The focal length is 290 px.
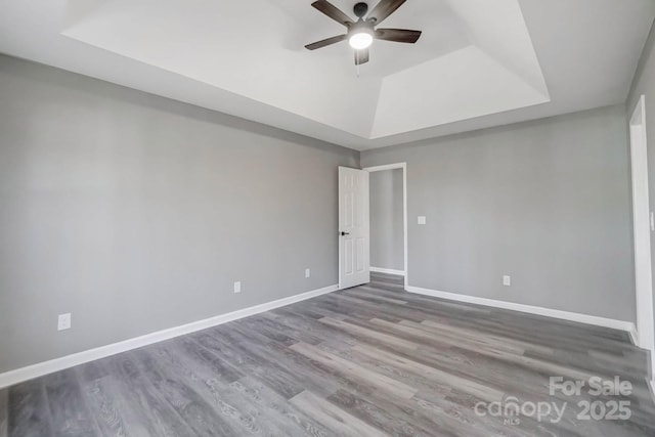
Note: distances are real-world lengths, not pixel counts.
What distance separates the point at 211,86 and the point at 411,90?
7.87 feet

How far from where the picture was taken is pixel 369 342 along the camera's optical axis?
289cm

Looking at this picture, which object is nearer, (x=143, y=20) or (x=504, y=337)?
(x=143, y=20)

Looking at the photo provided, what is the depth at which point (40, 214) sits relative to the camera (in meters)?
2.36

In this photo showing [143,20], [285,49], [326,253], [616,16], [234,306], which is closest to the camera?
[616,16]

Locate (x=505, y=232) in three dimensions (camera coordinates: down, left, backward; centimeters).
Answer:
(19, -237, -390)

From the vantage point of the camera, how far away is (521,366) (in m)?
2.39

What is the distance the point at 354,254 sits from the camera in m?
5.15

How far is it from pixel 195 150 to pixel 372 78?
7.59 feet

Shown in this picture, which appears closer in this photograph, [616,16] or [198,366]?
[616,16]

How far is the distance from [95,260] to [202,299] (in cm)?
110

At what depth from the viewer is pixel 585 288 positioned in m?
3.35

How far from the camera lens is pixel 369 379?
7.31 feet

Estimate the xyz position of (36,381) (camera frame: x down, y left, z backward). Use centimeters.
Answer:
(125, 223, -224)

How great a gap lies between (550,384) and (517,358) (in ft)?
1.28

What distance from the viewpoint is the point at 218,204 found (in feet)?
11.3

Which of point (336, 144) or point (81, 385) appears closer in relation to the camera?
point (81, 385)

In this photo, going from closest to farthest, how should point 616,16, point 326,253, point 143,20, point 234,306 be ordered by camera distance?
point 616,16, point 143,20, point 234,306, point 326,253

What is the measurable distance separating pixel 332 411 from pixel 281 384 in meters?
0.49

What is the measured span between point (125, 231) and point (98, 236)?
204mm

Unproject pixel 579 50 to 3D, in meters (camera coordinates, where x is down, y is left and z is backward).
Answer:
(-1.24, -1.86, -2.16)

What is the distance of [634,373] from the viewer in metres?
2.29

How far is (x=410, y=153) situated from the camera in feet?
15.8
